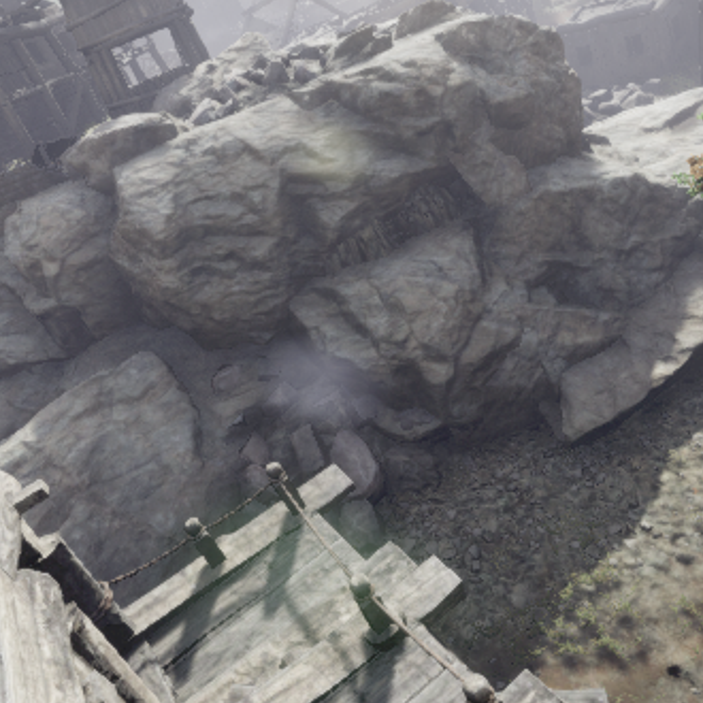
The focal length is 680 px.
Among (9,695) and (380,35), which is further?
(380,35)

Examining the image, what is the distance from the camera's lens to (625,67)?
2873 centimetres

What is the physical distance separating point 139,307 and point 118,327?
74 centimetres

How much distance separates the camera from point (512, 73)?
14.1m

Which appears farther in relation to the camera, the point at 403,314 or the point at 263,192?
the point at 263,192

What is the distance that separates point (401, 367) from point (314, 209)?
3655mm

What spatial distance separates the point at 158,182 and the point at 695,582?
445 inches

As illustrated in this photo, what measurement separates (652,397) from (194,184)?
31.2ft

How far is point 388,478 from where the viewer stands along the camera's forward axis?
1254cm

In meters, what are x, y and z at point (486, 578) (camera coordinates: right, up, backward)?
(1.93, -3.16, -10.48)

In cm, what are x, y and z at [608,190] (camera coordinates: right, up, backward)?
(516, 330, -1358)

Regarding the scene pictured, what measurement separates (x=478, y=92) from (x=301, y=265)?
5069mm

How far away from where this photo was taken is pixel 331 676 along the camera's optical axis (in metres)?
6.80

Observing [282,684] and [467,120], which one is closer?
[282,684]

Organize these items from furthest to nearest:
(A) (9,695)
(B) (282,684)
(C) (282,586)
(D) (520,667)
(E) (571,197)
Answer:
(E) (571,197)
(D) (520,667)
(C) (282,586)
(B) (282,684)
(A) (9,695)

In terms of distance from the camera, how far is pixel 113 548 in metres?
11.7

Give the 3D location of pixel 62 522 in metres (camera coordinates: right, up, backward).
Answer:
(-4.80, -2.76, -11.69)

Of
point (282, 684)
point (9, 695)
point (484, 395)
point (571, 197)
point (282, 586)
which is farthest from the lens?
point (571, 197)

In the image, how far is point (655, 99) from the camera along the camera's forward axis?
77.9 ft

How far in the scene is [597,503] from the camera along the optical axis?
11.0 metres

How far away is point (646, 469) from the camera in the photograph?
1123 centimetres

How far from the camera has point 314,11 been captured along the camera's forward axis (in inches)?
2333

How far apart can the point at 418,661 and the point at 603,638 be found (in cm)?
351
